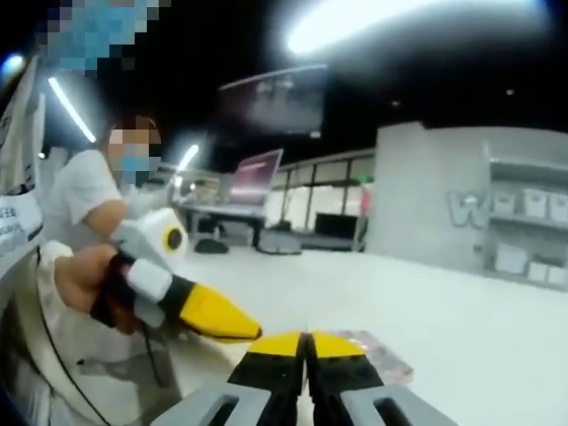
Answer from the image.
Estimate the real-world distance between the surface at <428, 208> and the surface at <411, 125>. Tell me briefly.
That's roughly 1.30 metres.
distance the surface at <393, 202> and the surface at <394, 60>
Tell me briefly.
I'd say 1.89 metres.
What's the distance to the surface at <345, 379> from the camera position? Tell me briefly.
Close to 0.05 metres.
Estimate the distance from the camera to the surface at <428, 208>. Tell me briefly.
I'd say 2.32 metres.
how far is the surface at <441, 154> from the surface at <345, 379> in real life
Tell me briefly.
Approximately 3.15 metres.
From the camera, how far is the surface at <275, 66>? Tell me briefly.
2.18 metres.
